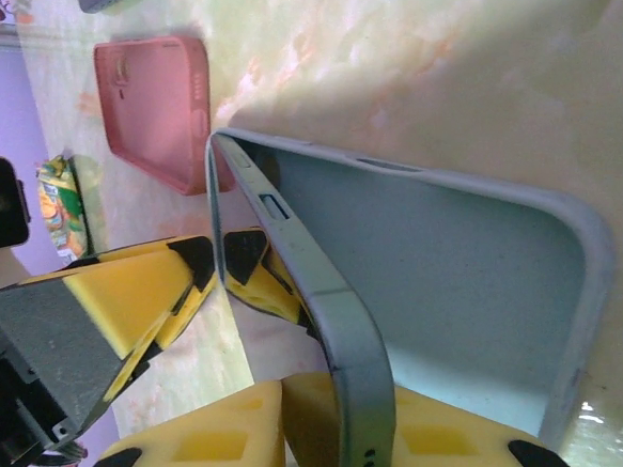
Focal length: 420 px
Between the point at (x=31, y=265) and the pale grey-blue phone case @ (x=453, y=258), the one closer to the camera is the pale grey-blue phone case @ (x=453, y=258).
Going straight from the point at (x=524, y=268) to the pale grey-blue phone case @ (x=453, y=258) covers 1.8 centimetres.
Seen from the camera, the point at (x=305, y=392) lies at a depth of 7.9 centimetres.
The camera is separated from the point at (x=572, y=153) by 8.0 centimetres.
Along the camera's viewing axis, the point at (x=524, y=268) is 9.1 centimetres out.
